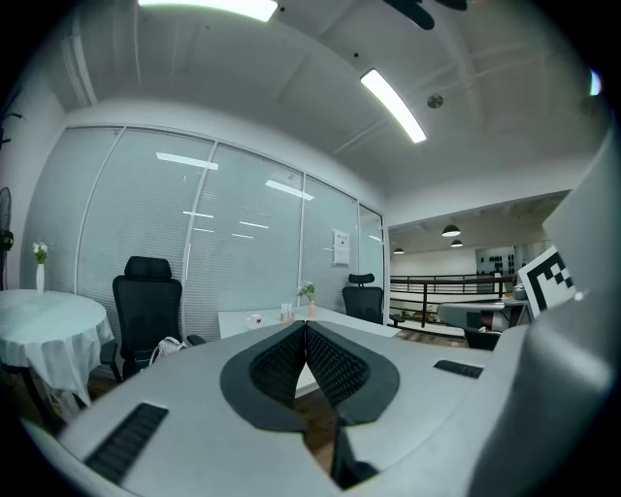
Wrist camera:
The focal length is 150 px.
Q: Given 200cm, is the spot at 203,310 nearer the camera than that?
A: Yes
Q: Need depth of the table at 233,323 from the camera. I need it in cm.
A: 87.2cm
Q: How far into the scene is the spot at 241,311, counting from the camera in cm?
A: 118.8cm
